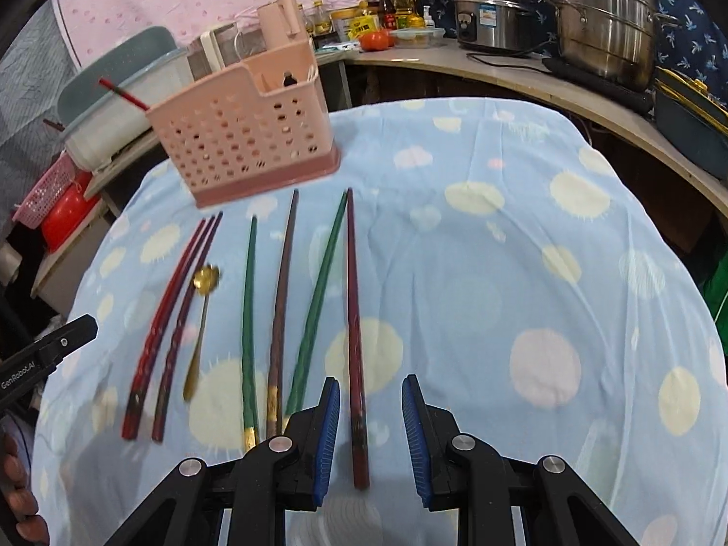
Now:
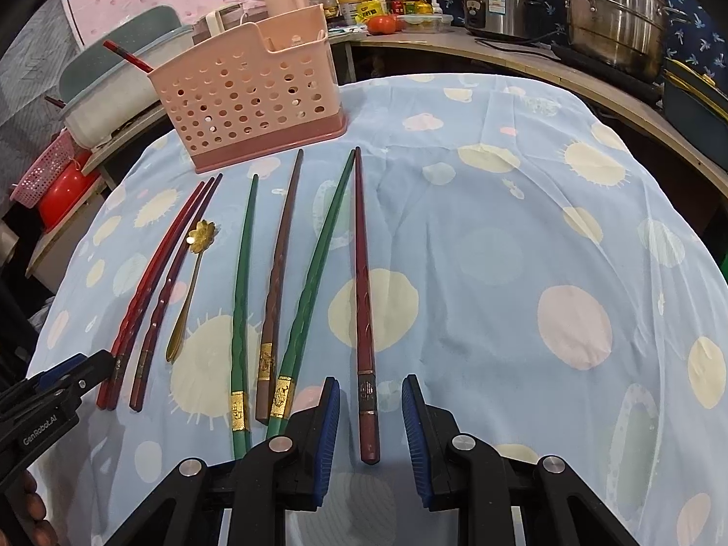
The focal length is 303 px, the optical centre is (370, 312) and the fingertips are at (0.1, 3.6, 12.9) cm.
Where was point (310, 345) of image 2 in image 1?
[310, 389]
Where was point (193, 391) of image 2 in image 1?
[210, 428]
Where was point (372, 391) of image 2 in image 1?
[362, 429]
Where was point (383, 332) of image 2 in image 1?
[372, 378]
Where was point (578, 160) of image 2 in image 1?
[564, 192]
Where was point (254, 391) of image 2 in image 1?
[264, 428]
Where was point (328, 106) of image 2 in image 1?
[321, 145]
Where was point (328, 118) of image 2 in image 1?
[322, 157]
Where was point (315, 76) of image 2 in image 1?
[307, 116]
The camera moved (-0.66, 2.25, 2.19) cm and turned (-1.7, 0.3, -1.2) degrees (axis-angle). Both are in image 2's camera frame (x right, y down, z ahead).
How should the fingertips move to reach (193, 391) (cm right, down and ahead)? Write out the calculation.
Match in image 1: (210, 428)
Lens distortion: too large to triangulate
Depth by eye ≈ 14.0 cm
Right of the camera ≈ -9.6 cm
Down from the camera ≈ 4.3 cm
From the fingertips = (right, down, depth) − fingertips = (-9.6, 4.3, 14.0) − (0.1, 3.6, 12.9) = (-9.7, 0.7, 1.1) cm
Between the fingers? no
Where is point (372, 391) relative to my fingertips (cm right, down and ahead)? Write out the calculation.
Match in image 1: (362, 429)
Lens distortion: too large to triangulate
Depth by eye ≈ 13.0 cm
Right of the camera = (x − centre x) × depth / focal length = (372 − 370) × 13.0 / 303 = 0.1 cm
Down from the camera = (y − centre y) × depth / focal length = (391 − 312) × 13.0 / 303 = 3.4 cm
From the fingertips = (right, down, depth) − fingertips = (0.1, 3.4, 13.0) − (0.1, 3.6, 12.9) = (0.0, -0.2, 0.1) cm
Between the fingers? yes
